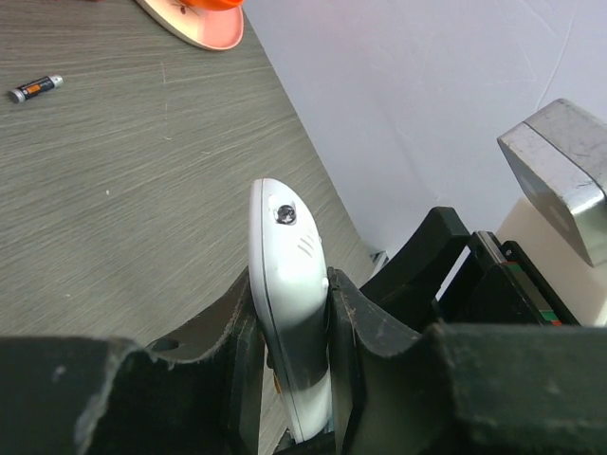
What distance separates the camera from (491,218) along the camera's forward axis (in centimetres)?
59.0

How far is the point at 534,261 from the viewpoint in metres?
0.146

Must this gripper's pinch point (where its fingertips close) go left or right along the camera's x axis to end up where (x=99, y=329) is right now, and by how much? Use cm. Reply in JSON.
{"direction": "left", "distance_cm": 14.8}

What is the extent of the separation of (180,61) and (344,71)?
261mm

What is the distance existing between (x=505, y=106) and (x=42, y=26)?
1.777 feet

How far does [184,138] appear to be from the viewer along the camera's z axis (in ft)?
1.297

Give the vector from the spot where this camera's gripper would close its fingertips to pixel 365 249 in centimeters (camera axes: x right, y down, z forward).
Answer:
(11.1, 1.7, 50.7)

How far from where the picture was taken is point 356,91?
1.913ft

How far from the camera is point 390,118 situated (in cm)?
58.2

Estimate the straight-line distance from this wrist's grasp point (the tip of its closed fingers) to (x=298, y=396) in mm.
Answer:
45

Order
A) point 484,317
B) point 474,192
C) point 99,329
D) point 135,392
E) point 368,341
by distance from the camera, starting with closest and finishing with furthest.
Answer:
point 135,392, point 368,341, point 484,317, point 99,329, point 474,192

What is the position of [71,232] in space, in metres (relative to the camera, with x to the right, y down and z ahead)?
(-0.174, 0.002, 0.276)

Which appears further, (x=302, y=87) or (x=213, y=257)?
(x=302, y=87)

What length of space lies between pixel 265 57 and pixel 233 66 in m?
0.094

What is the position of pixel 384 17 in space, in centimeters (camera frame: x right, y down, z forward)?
(11.4, -30.3, 52.7)

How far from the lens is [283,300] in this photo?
0.098m

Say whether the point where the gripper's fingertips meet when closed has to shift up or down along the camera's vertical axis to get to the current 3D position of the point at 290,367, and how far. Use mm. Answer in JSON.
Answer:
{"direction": "down", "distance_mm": 24}

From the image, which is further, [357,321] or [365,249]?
[365,249]

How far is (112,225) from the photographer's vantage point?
0.998ft

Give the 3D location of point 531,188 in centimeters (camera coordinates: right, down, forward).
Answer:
(7.9, -1.4, 12.8)

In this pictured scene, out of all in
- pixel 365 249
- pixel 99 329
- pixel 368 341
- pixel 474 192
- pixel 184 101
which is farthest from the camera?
pixel 365 249

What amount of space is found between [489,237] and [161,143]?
316 mm

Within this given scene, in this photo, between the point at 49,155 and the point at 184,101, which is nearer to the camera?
the point at 49,155

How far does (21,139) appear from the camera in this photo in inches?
10.55

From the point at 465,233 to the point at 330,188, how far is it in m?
0.468

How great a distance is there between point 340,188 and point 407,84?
199 mm

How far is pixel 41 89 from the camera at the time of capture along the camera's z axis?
28.2cm
